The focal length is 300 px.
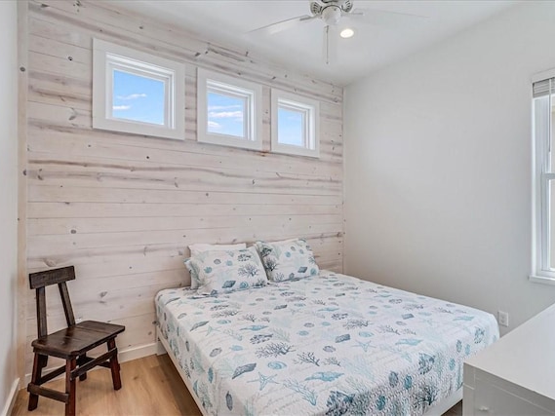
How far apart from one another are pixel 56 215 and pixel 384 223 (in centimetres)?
309

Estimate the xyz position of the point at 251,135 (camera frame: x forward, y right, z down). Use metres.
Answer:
(3.21, -0.27, -0.76)

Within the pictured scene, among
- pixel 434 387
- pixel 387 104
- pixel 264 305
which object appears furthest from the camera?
pixel 387 104

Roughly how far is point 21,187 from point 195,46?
6.02 feet

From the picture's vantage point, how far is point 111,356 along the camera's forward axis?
2095mm

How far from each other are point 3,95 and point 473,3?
10.9 ft

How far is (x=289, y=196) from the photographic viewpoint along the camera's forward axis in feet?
11.4

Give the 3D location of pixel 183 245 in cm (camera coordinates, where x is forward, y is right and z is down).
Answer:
(279, -85, 34)

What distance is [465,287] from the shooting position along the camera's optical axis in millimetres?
2716

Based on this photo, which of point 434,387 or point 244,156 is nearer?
point 434,387

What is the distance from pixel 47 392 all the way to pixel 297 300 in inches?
64.0

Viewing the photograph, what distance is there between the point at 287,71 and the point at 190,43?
112cm

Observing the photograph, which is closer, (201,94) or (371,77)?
(201,94)

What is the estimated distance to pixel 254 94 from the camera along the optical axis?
3215 millimetres

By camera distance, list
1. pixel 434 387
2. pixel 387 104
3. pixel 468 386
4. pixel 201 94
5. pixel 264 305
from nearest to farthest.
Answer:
pixel 468 386 → pixel 434 387 → pixel 264 305 → pixel 201 94 → pixel 387 104

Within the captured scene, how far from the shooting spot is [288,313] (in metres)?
2.05

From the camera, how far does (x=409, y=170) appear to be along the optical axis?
321cm

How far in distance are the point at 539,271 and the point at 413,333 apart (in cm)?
146

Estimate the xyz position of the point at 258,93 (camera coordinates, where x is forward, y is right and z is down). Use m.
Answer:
(3.23, -0.19, -1.22)

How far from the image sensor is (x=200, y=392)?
157cm

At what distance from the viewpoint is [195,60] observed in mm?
2849

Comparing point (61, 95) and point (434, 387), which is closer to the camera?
point (434, 387)

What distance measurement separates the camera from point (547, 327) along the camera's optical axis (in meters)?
0.80
